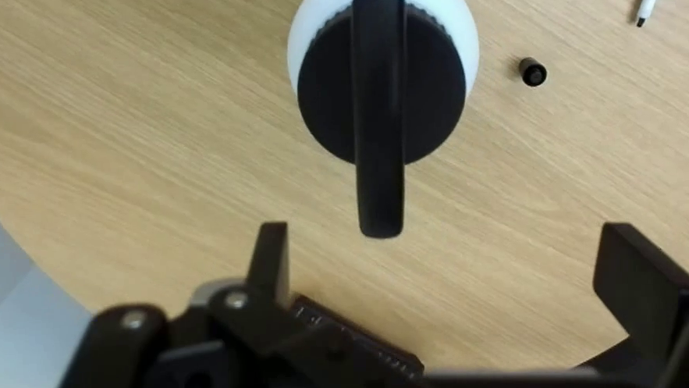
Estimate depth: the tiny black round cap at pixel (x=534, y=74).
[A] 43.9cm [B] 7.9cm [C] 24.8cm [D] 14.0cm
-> [A] 43.9cm
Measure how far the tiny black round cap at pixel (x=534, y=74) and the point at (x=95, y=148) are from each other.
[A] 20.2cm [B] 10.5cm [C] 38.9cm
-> [C] 38.9cm
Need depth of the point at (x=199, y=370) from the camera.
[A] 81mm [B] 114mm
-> [B] 114mm
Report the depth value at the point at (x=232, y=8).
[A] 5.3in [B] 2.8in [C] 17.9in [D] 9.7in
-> [C] 17.9in
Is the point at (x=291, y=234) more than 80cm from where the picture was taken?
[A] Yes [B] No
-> [B] No
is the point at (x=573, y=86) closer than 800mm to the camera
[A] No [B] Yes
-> [B] Yes
